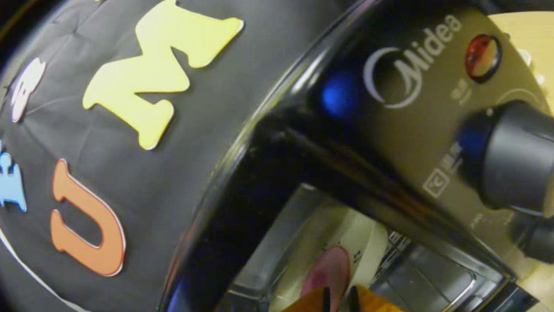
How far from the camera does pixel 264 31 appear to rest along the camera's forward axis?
0.45m

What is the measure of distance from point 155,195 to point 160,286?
294 mm

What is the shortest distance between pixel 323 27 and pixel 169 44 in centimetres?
33.0

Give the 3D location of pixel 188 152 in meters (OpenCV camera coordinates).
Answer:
(-0.187, -0.014, 0.491)

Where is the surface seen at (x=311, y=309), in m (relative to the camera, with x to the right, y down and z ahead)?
(0.013, 0.087, 0.099)

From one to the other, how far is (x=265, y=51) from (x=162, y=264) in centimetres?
60.5

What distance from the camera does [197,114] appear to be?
18.83 inches

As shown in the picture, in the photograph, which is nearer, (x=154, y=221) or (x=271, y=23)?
(x=271, y=23)

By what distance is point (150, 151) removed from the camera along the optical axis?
0.48 meters

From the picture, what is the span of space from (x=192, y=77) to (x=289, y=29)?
0.730 feet

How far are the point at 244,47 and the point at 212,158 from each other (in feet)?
0.88

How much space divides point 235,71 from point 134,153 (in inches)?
11.46

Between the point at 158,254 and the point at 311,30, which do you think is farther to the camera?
the point at 158,254

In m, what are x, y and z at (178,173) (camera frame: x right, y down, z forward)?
(-0.216, 0.035, 0.496)

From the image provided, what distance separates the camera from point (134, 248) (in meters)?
0.50

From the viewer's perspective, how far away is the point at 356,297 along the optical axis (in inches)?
4.14

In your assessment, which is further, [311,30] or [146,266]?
[146,266]

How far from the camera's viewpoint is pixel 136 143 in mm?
477

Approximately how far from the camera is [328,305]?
4.06 inches

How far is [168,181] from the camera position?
496 mm

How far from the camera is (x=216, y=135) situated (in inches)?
19.24
